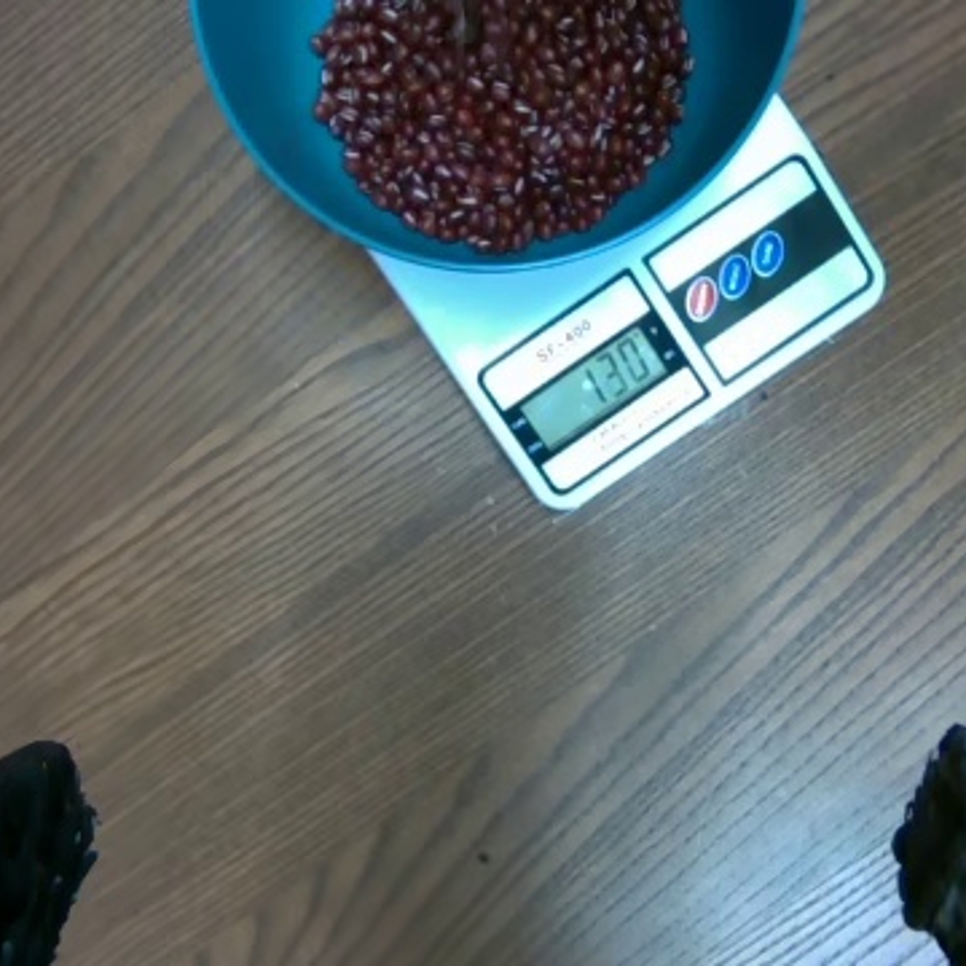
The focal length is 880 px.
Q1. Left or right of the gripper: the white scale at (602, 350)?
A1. right

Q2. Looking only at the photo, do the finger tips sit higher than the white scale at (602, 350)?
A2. No

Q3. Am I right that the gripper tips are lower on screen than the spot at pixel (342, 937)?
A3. No

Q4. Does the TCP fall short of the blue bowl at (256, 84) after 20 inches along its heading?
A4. No

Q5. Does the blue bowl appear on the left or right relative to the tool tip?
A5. left

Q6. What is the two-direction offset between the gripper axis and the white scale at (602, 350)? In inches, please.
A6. right by 1, then down by 1

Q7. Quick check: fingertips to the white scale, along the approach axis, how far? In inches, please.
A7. 9

